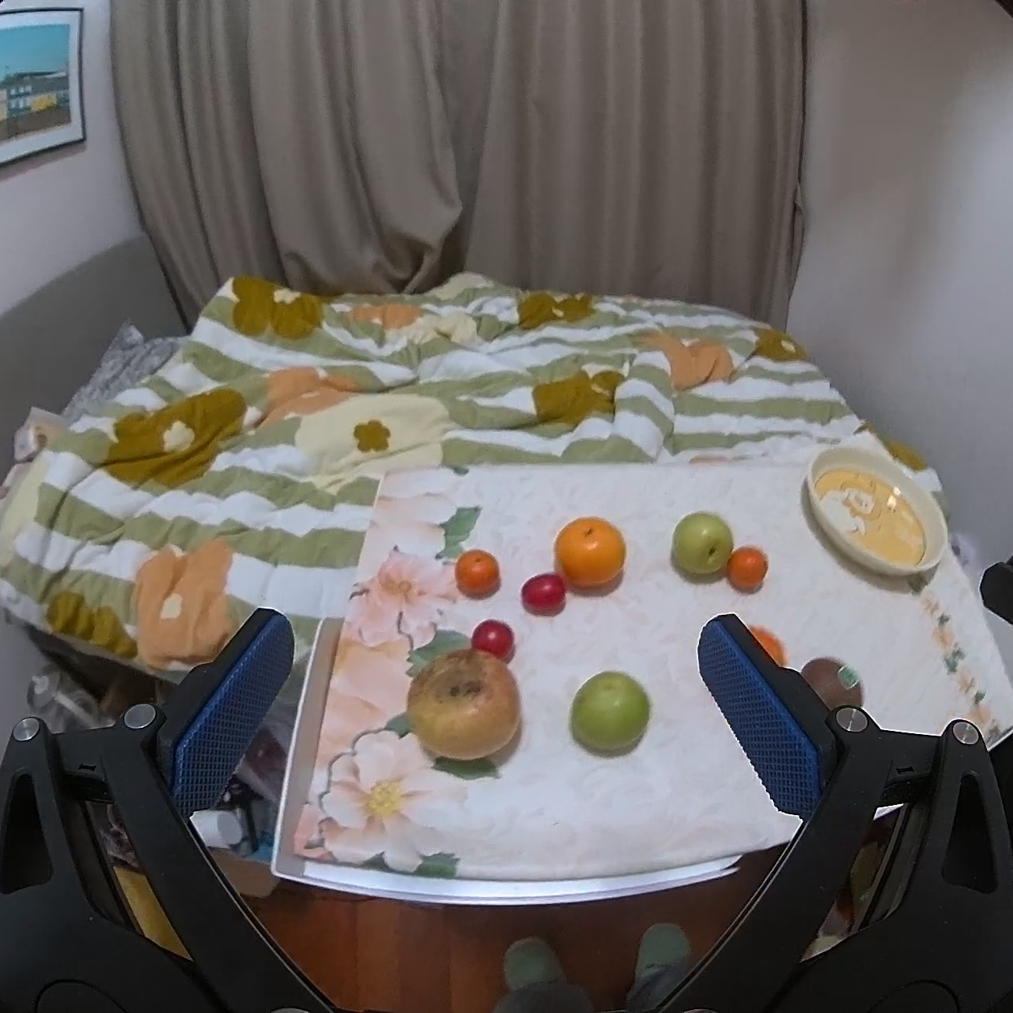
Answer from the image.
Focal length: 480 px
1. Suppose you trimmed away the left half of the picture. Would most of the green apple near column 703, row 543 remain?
yes
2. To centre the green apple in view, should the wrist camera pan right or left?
right
